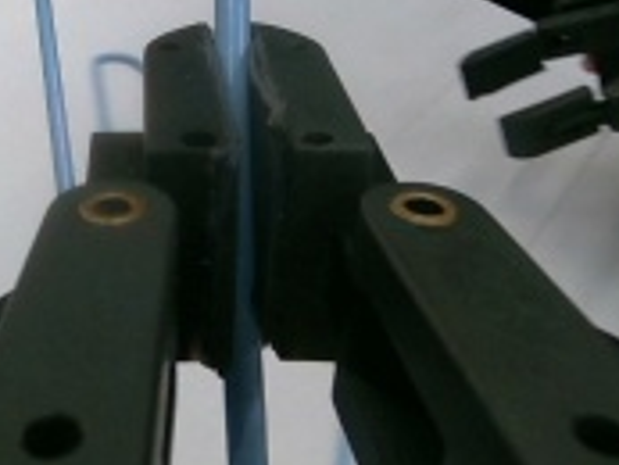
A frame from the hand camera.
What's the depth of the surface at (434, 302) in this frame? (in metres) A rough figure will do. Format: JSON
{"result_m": 0.07}
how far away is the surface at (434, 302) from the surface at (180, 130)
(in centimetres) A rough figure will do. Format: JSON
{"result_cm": 4}
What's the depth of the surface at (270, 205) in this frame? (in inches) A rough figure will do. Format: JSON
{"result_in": 4}
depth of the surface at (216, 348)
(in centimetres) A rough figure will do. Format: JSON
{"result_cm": 9}
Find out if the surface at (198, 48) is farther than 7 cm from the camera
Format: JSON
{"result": true}
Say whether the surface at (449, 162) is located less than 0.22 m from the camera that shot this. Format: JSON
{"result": false}
